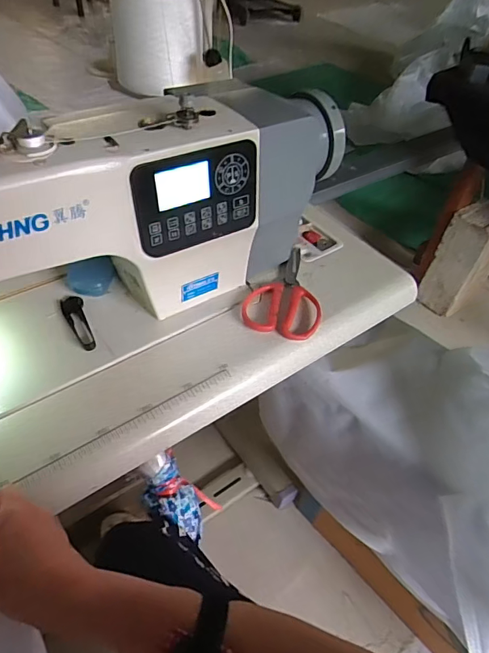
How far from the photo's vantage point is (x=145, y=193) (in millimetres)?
443

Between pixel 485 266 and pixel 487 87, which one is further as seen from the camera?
pixel 485 266

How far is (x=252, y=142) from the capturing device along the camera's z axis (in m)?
0.483

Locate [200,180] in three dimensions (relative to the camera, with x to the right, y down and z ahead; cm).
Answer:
(-4.6, -15.3, 46.9)

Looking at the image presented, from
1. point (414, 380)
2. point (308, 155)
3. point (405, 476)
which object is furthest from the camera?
point (414, 380)

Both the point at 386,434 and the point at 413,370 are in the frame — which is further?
the point at 413,370

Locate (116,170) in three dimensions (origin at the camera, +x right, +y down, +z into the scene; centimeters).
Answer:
(-11.9, -14.6, 41.7)

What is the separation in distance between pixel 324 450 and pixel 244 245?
1.609 ft

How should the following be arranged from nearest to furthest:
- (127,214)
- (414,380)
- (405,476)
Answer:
(127,214) < (405,476) < (414,380)

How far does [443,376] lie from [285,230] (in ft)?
1.457

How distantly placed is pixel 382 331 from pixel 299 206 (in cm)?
43.5

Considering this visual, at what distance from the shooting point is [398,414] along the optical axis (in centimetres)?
75.6

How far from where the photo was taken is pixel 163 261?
51.7cm

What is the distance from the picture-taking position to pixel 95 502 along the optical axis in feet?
3.650

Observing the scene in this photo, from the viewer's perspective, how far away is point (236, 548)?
1045mm

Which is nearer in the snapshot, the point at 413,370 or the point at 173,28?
the point at 173,28

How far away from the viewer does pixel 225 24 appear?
712 mm

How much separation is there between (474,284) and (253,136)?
1404 mm

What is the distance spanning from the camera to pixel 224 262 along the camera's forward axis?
23.01 inches

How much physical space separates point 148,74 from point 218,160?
0.436 metres

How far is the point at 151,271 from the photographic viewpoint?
0.515 metres

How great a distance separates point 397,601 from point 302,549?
0.759 feet

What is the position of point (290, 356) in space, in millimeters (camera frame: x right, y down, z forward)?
(59, 38, 574)
